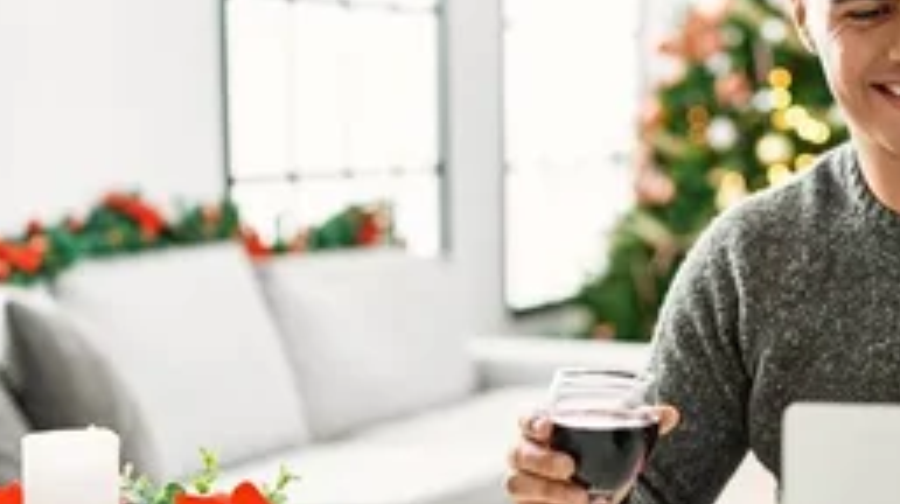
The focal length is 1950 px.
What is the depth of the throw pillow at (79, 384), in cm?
341.0
